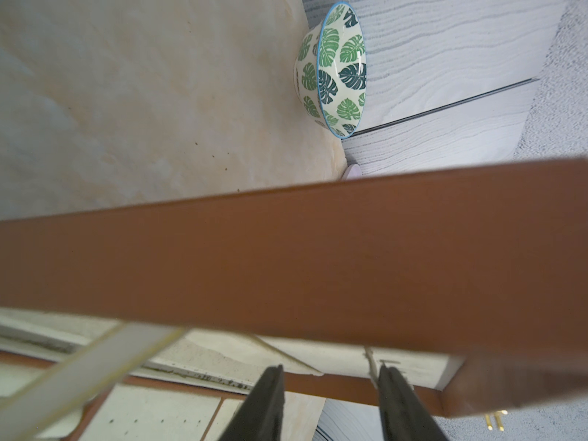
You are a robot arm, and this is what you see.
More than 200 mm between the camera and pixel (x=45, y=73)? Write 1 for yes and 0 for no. 0
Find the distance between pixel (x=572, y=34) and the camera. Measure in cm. Somewhere near 21 cm.
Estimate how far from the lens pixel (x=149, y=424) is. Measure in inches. Approximately 6 in.
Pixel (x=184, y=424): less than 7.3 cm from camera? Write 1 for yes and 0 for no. 0
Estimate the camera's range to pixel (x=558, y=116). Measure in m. That's 0.26 m.
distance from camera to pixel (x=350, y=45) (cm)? Depth: 29 cm.
